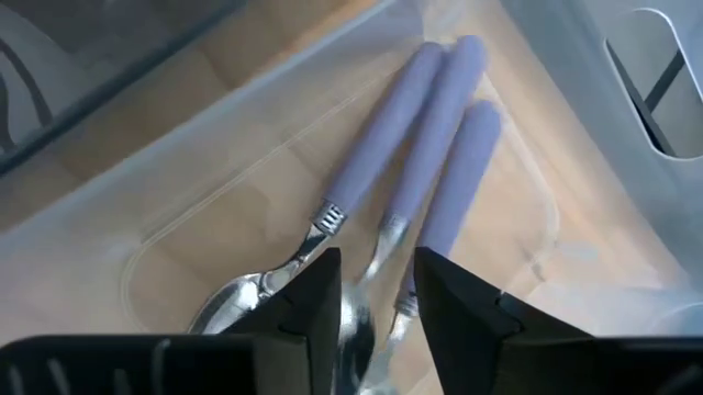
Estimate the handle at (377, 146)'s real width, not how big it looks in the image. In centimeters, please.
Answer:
1.4 cm
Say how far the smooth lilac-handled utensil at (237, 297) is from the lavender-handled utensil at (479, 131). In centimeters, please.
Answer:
11.6 cm
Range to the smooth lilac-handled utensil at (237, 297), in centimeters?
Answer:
12.3 cm
